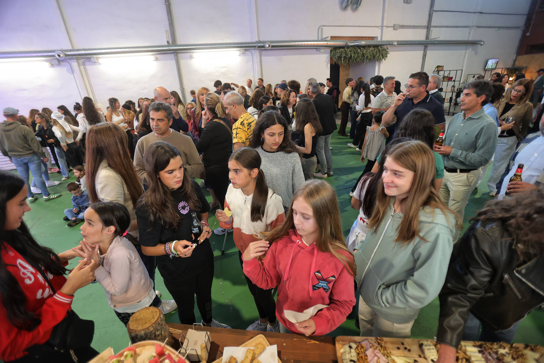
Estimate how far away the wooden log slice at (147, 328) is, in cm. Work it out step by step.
Edges: (126, 327), (168, 327)
Physical span ≈ 19.6 cm
Span in the image = 168 - 126 = 42 px
Focal length ≈ 230 px
Distance = focal length * physical span / span in the image = 230 * 19.6 / 42 = 107.3 cm
